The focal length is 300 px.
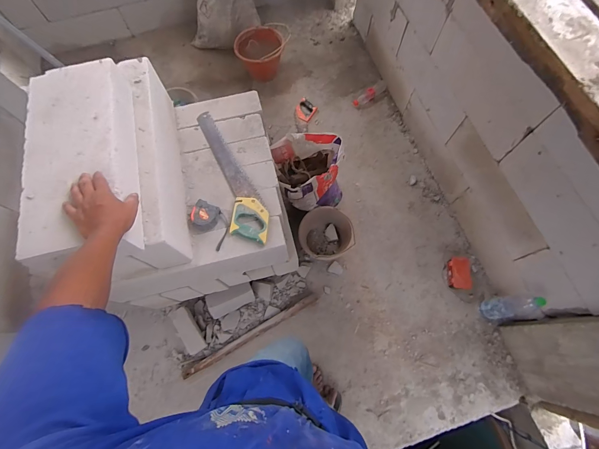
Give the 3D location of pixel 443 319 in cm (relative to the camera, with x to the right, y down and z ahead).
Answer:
(68.0, 44.9, 140.3)

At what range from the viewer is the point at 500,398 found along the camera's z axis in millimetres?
1236

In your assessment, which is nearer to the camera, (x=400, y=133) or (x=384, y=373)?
(x=384, y=373)

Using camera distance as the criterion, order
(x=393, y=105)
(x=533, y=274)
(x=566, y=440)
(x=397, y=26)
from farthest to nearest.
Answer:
(x=393, y=105)
(x=397, y=26)
(x=566, y=440)
(x=533, y=274)

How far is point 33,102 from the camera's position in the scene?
70.5cm

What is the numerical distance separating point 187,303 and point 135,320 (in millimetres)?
268

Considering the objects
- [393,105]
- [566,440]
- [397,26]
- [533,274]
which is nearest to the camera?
[533,274]

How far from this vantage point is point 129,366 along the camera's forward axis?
1.30 m

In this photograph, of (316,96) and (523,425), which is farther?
(316,96)

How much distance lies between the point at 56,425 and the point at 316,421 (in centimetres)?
35.5

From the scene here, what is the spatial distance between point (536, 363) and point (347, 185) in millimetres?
1104

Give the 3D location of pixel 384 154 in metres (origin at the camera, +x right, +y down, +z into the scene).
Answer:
(0.486, -0.401, 1.705)

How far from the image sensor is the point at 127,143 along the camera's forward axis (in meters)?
0.71

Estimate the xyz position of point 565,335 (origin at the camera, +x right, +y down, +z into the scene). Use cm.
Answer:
(90.1, 37.7, 100.8)

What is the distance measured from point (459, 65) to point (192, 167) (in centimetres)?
113.3

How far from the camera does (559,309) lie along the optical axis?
107.8 cm

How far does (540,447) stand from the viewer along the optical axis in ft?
4.24

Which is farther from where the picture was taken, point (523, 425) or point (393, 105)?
point (393, 105)

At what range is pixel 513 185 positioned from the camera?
1122mm

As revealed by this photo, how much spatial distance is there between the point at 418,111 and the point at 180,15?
166.6 centimetres

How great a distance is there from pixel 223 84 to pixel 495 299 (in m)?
1.95

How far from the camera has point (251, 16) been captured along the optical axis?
1.78 metres

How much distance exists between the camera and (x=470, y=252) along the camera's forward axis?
4.815ft
